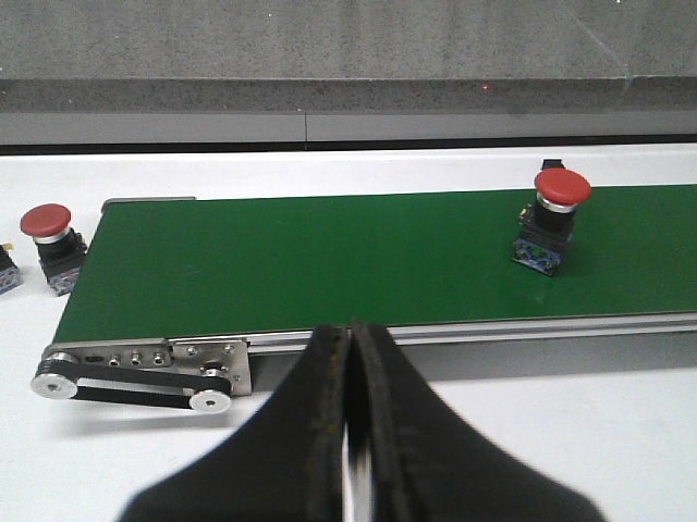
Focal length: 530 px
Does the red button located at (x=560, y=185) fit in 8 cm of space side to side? yes
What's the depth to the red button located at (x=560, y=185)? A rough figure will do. 0.39 m
